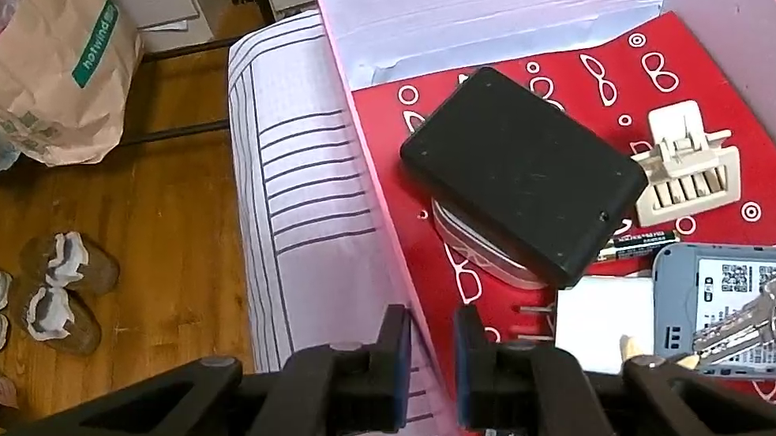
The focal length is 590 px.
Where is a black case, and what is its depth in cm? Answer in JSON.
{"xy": [522, 177], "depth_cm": 23.2}
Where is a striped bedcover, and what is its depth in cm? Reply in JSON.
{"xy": [294, 184], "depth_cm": 29.3}
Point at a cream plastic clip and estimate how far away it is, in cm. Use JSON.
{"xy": [688, 169], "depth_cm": 23.4}
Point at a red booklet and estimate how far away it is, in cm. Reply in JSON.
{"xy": [657, 90], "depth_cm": 29.8}
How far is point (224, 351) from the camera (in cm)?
91.5
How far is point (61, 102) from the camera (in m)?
0.81
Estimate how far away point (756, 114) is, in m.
0.27
